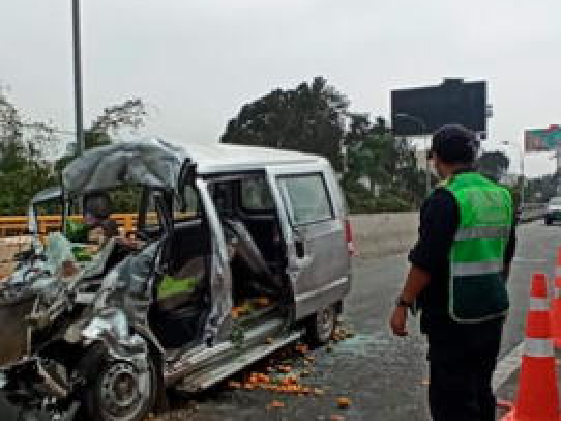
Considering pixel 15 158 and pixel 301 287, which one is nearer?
pixel 301 287

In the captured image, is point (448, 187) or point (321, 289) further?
point (321, 289)

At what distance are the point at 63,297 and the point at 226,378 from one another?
1.40 metres

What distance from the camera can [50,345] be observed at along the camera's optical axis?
3.50 m

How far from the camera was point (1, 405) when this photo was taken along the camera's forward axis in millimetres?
3322

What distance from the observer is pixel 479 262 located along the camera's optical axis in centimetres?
285

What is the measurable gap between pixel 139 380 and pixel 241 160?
2101 millimetres

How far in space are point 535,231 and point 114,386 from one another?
27194 millimetres

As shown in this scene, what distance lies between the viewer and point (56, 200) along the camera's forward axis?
5.49 metres

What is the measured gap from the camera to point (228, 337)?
15.4ft

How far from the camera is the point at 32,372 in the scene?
330 centimetres

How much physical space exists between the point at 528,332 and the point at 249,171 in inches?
97.7

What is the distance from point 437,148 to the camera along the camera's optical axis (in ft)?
10.0

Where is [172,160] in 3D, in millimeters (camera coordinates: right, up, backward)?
(-802, 360, -4406)

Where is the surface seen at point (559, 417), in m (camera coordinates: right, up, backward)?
(1.74, -1.30, -3.88)

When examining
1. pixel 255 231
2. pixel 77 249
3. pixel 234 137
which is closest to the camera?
pixel 77 249

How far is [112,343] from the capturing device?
12.0 ft

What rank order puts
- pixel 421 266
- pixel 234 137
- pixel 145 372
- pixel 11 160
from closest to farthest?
pixel 421 266 → pixel 145 372 → pixel 11 160 → pixel 234 137

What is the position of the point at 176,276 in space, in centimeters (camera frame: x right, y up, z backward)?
(-93, -59, -525)

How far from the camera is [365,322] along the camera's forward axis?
748 centimetres

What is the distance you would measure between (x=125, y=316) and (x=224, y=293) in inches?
34.0

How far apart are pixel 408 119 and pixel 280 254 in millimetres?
36403

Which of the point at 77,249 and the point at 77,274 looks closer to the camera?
the point at 77,274
